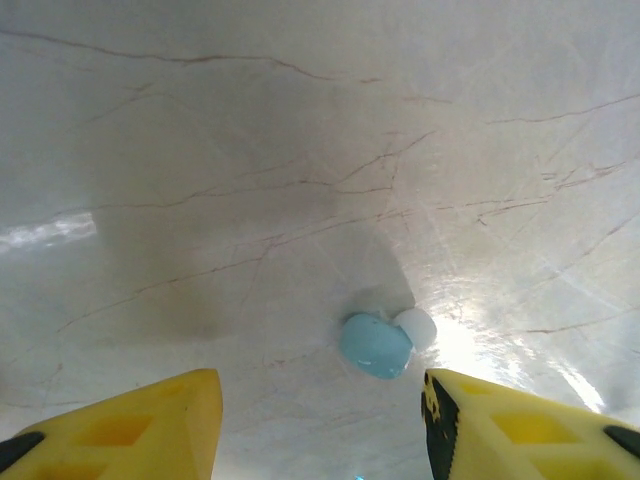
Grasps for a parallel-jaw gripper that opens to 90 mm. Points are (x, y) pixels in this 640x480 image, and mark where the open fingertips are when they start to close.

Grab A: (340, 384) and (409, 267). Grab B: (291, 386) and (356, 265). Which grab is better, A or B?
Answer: A

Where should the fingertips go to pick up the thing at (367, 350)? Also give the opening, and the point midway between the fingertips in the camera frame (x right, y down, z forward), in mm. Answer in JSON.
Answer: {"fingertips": [[337, 390], [426, 259]], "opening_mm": 54, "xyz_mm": [17, 25, 109]}

